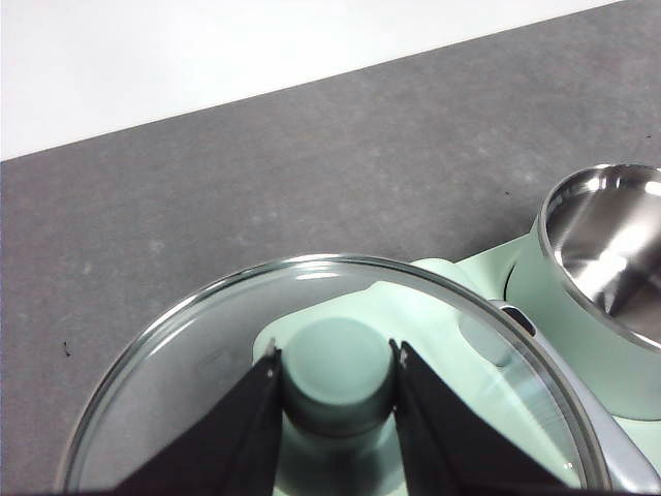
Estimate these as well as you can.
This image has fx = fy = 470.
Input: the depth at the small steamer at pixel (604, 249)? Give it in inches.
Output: 14.8 inches.
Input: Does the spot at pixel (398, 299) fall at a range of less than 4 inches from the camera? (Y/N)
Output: N.
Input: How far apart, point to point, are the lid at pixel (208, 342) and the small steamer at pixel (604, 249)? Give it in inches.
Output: 13.2 inches.
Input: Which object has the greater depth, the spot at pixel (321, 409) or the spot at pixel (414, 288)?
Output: The spot at pixel (414, 288).
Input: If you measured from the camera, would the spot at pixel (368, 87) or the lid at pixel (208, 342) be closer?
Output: The lid at pixel (208, 342).
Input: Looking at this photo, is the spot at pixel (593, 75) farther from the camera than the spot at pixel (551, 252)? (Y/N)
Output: Y.
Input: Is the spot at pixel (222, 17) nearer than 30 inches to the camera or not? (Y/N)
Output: Y.
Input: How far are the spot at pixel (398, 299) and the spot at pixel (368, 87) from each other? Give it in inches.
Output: 20.3 inches.
